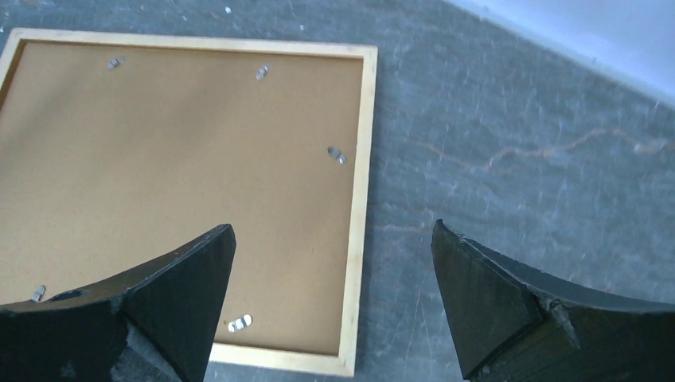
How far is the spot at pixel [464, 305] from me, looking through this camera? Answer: roughly 11.1 cm
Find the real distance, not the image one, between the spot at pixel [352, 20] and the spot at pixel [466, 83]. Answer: roughly 15.7 cm
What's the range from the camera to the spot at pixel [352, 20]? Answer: roughly 41.6 cm
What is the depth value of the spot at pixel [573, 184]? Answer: roughly 35.1 cm
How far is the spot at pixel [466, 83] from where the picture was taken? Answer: roughly 38.7 cm
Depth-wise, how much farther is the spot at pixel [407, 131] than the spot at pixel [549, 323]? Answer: roughly 30.7 cm
